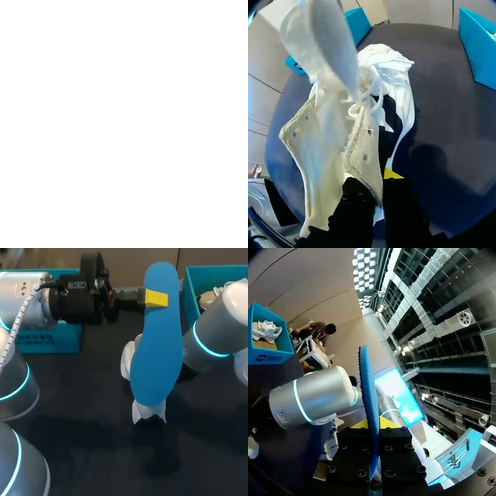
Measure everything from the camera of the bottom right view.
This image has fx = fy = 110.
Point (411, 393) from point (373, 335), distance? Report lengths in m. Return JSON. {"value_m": 1.475}
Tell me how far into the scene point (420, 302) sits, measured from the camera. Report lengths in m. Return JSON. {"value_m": 4.162}
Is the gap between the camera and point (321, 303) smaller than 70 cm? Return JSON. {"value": false}
